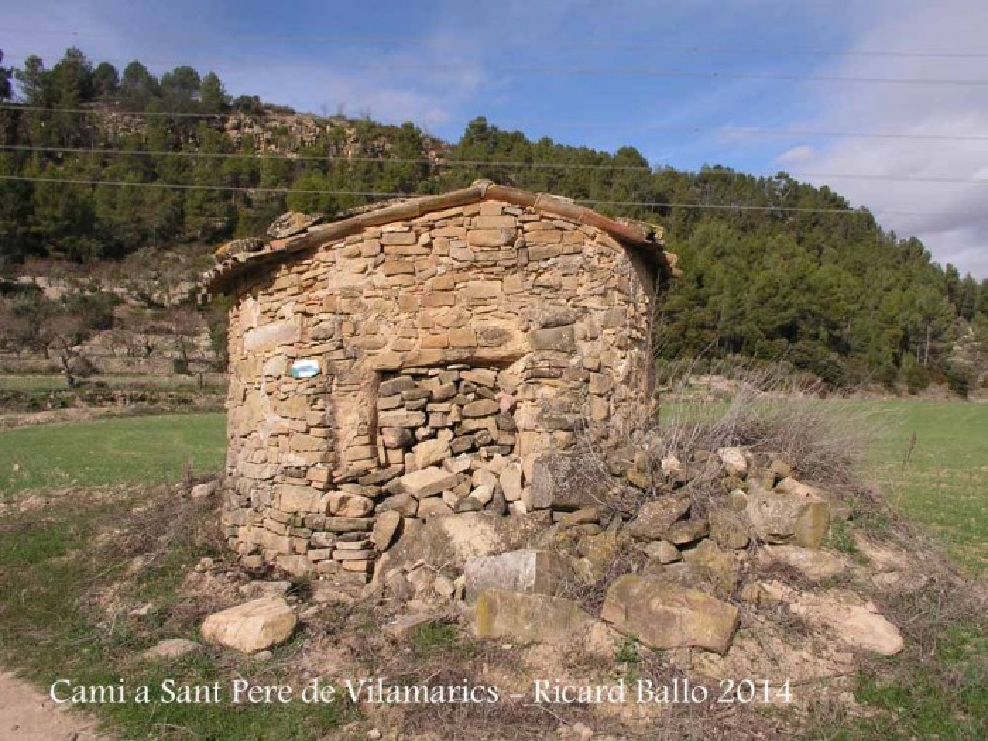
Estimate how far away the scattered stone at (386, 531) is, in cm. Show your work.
Edge pixels: (395, 510), (376, 551)
Real size across the line of sight ≈ 38.3 cm
Size in pixels = √((395 - 376)² + (551 - 510)²) = 45 px
Focal length ≈ 680 px
Depth = focal length × real size / size in pixels = 680 × 38.3 / 45 = 578.8 cm
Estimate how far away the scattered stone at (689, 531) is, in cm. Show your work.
Edge pixels: (665, 539), (709, 525)
Real size across the line of sight ≈ 32.8 cm
Size in pixels = √((709 - 665)² + (539 - 525)²) = 46 px
Depth = focal length × real size / size in pixels = 680 × 32.8 / 46 = 484.9 cm
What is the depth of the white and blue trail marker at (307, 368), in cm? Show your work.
Edge pixels: (290, 368), (321, 368)
Real size across the line of sight ≈ 27.5 cm
Size in pixels = 321 - 290 = 31 px
Depth = focal length × real size / size in pixels = 680 × 27.5 / 31 = 603.2 cm
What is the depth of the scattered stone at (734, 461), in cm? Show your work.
Edge pixels: (732, 446), (732, 476)
Real size across the line of sight ≈ 23.9 cm
Size in pixels = 476 - 446 = 30 px
Depth = focal length × real size / size in pixels = 680 × 23.9 / 30 = 541.7 cm
